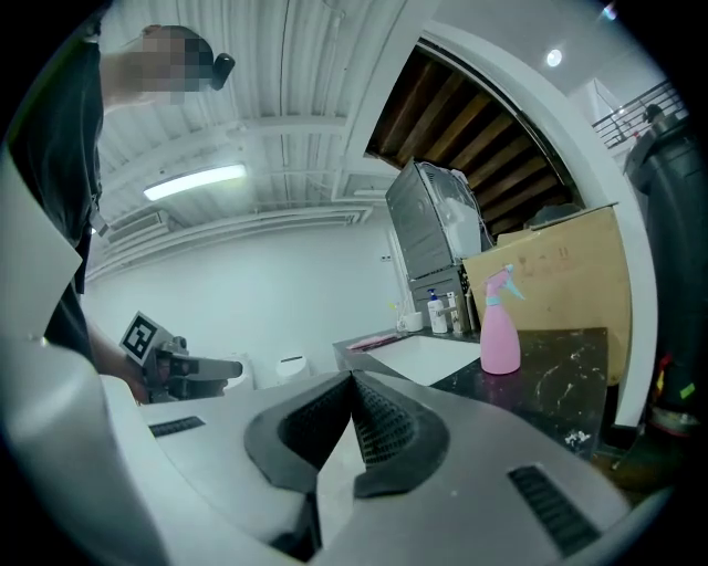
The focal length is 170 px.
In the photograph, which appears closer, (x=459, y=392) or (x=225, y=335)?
(x=459, y=392)

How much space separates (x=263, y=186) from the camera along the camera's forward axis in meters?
1.954

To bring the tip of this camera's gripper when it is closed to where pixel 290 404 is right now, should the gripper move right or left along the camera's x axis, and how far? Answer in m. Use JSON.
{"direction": "left", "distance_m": 0.020}

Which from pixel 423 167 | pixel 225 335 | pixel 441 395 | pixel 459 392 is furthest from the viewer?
pixel 225 335

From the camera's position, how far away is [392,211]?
139.1 centimetres

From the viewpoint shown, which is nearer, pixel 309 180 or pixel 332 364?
pixel 309 180

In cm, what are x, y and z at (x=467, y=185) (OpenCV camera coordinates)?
(94.7, -84.4, 111.7)

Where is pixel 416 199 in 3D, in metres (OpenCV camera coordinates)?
(0.450, -0.623, 1.085)

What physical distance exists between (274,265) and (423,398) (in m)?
2.706

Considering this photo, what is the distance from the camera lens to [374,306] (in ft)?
9.119

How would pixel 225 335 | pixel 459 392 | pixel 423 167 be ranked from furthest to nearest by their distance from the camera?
pixel 225 335
pixel 423 167
pixel 459 392

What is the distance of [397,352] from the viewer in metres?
0.722

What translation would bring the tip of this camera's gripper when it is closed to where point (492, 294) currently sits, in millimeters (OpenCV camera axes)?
(282, -37, 170)

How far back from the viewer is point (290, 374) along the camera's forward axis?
1.697 m

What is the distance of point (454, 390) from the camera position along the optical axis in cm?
25.4

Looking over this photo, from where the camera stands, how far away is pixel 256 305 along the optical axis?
7.460 ft

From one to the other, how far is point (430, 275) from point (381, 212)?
2428 millimetres

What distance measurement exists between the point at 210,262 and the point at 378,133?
2.951 meters

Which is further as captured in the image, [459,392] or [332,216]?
[332,216]

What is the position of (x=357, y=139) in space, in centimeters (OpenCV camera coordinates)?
(4.2, -148.6, 138.3)

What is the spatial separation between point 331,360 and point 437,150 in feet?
10.025

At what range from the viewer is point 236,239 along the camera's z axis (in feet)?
7.626

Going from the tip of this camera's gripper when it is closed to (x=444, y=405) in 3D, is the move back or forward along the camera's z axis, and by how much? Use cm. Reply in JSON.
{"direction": "back", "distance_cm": 5.0}

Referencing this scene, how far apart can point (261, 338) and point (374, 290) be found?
6.347ft

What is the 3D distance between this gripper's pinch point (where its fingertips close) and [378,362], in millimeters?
460

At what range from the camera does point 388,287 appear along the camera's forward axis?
291.3 centimetres

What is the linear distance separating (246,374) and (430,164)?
3.022 m
